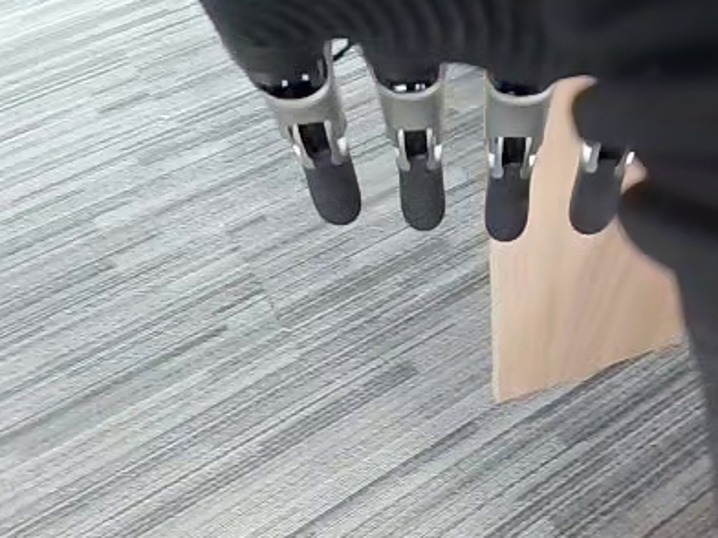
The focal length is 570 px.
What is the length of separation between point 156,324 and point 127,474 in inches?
7.22

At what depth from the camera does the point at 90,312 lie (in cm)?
75.0

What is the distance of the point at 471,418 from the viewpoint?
1.929ft

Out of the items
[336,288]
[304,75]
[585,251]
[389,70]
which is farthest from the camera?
[336,288]

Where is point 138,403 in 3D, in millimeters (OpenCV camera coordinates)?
(-242, 152, 662)

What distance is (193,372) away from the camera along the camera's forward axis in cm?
67.5

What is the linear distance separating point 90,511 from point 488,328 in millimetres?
458

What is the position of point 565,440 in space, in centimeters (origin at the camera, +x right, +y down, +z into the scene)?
(21.3, 17.7, 55.6)

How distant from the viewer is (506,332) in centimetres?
45.9

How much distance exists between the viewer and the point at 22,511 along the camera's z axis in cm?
60.5

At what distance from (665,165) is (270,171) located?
0.82 metres

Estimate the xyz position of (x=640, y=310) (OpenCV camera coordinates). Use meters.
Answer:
(0.263, 0.037, 0.508)

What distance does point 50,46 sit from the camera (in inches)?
44.14

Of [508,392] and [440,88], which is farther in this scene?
[508,392]

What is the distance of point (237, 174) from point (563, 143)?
23.94 inches

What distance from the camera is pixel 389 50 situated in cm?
8.5

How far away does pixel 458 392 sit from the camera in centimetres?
60.8

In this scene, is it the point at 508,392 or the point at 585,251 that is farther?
the point at 508,392

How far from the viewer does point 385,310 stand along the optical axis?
687 millimetres

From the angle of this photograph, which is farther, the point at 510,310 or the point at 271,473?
the point at 271,473

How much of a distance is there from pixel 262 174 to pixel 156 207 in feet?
0.49

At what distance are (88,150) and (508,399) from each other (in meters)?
0.71

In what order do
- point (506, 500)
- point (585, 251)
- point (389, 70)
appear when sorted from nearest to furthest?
1. point (389, 70)
2. point (585, 251)
3. point (506, 500)
